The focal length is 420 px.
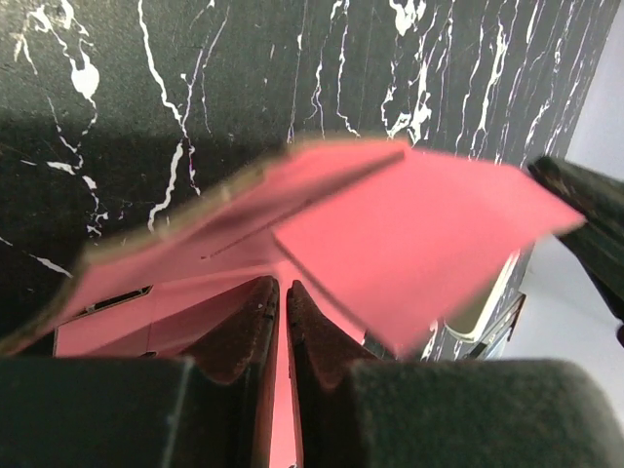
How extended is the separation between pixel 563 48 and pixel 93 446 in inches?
18.73

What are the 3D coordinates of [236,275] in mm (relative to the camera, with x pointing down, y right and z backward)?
(14, -25, -139)

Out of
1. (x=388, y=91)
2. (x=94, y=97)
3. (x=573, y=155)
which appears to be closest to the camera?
(x=94, y=97)

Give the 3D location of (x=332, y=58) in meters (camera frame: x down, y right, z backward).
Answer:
(-0.061, 0.007, -0.147)

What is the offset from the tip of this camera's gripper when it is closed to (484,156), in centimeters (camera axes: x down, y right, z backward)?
(-7.6, 13.8, -17.0)

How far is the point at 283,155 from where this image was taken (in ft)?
0.467

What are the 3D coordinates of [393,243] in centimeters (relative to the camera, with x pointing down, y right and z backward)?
(0.2, 1.9, -10.1)

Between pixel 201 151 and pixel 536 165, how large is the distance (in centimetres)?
9.1

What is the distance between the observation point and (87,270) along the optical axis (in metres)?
0.098

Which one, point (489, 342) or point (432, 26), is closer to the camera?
point (432, 26)

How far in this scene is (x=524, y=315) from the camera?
73.3 cm

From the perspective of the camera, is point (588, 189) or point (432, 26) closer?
point (588, 189)

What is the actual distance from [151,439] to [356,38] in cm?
15.2

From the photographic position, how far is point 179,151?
109 mm

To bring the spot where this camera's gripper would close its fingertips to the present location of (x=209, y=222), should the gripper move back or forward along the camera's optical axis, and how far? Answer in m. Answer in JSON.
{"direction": "back", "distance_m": 0.028}

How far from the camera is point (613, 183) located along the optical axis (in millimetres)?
120

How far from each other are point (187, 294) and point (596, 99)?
0.671m

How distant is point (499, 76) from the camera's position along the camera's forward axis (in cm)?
28.8

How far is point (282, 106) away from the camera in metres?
0.134

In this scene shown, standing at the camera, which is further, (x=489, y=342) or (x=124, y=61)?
(x=489, y=342)

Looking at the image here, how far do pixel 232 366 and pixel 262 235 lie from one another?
0.230 feet

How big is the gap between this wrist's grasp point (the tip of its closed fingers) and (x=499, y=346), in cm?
66.3

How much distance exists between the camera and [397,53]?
177mm

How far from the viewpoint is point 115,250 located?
10.3 cm

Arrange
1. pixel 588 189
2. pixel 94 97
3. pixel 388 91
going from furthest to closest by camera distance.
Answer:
pixel 388 91, pixel 588 189, pixel 94 97

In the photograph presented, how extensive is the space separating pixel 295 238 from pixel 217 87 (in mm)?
47

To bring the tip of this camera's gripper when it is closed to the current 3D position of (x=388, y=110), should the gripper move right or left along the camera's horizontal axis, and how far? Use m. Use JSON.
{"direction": "right", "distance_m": 0.045}
